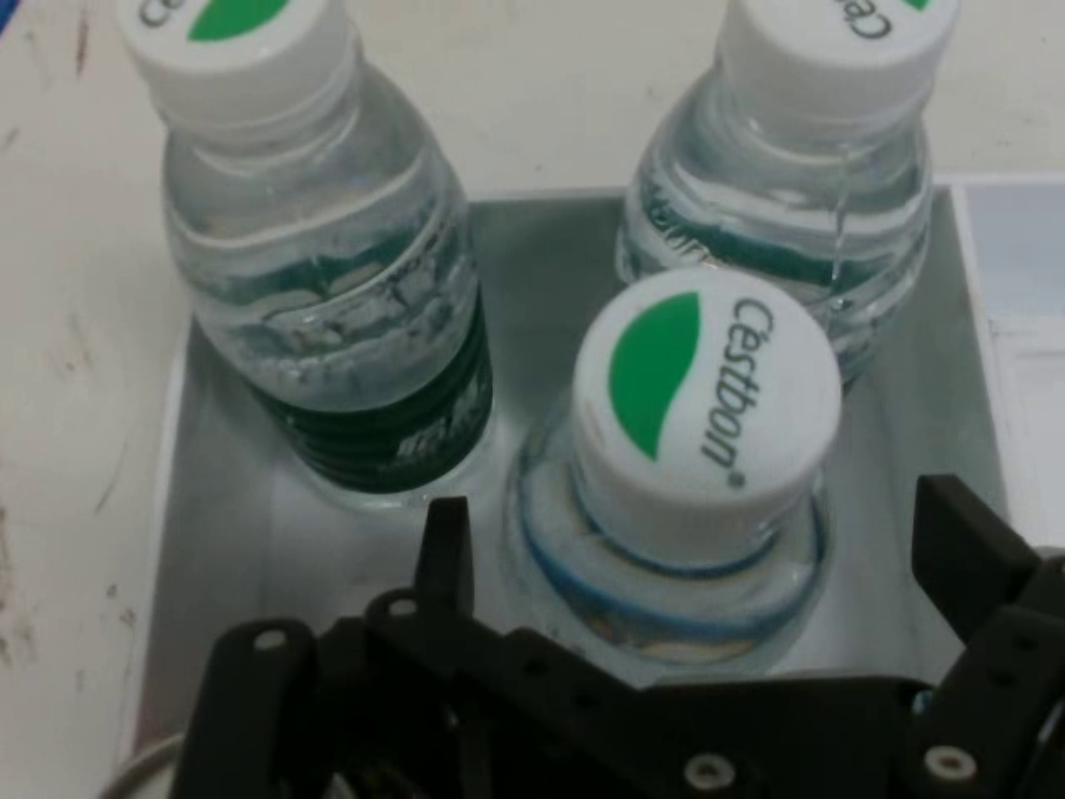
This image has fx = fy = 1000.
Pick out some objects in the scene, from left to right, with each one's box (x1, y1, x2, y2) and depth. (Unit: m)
- clear plastic water bottle: [120, 0, 493, 494], 0.172 m
- gray plastic tray: [126, 193, 1005, 747], 0.278 m
- clear plastic water bottle: [503, 268, 842, 682], 0.116 m
- clear plastic water bottle: [617, 0, 958, 381], 0.156 m

